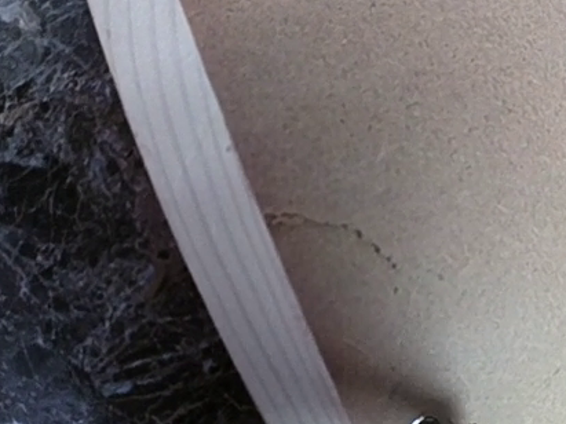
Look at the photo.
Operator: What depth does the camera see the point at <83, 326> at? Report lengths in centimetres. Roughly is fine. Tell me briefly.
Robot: In camera coordinates, the point at <83, 326> has a depth of 9cm.
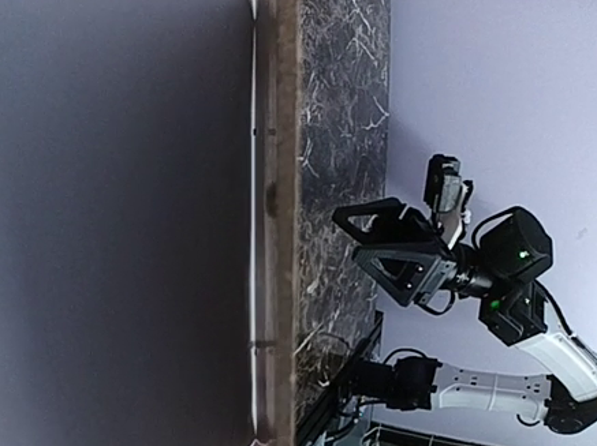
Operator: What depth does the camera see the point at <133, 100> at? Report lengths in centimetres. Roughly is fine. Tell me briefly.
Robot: In camera coordinates, the point at <133, 100> has a depth of 25cm.
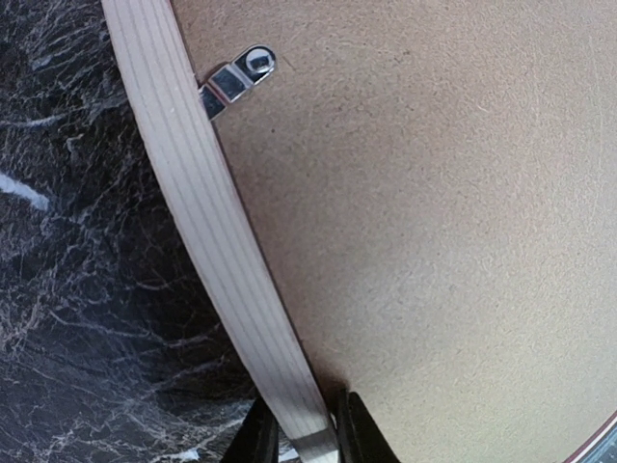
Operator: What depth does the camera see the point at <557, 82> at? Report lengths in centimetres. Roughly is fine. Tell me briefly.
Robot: In camera coordinates, the point at <557, 82> has a depth of 9cm.
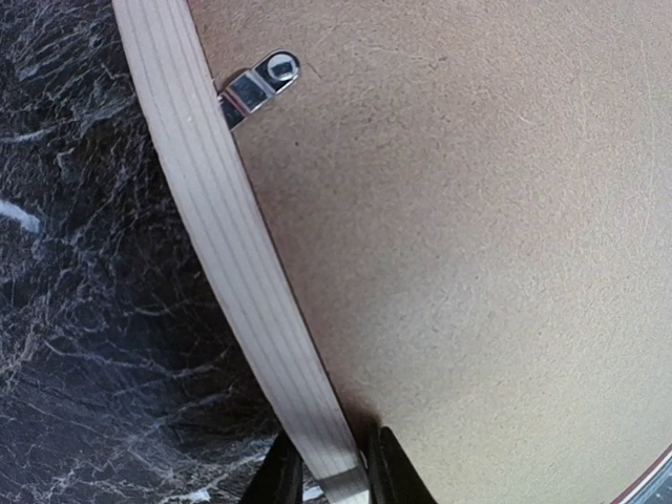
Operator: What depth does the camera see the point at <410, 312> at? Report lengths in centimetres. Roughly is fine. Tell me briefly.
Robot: In camera coordinates, the point at <410, 312> has a depth of 10cm.
